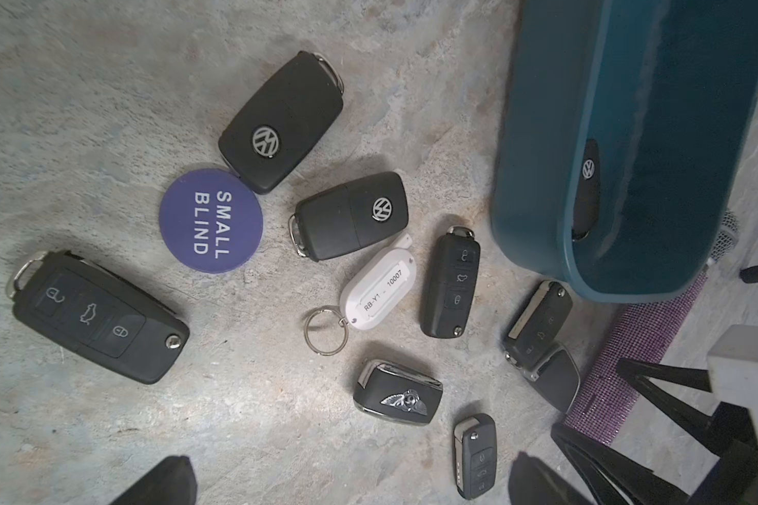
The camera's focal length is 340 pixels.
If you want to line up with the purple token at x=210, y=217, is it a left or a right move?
left
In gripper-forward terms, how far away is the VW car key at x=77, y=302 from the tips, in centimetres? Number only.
5.7
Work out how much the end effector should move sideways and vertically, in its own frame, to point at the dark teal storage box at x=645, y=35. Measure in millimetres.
right: 223 and up: 121
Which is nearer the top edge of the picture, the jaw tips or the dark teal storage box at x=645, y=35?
the dark teal storage box at x=645, y=35
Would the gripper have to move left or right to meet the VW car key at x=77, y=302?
left
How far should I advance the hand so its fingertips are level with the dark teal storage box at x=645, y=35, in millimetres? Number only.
249
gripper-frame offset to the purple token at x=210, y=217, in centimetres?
left: 6.9, up: 3.6 and forward: 9.6
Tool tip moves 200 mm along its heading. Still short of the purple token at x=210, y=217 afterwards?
no
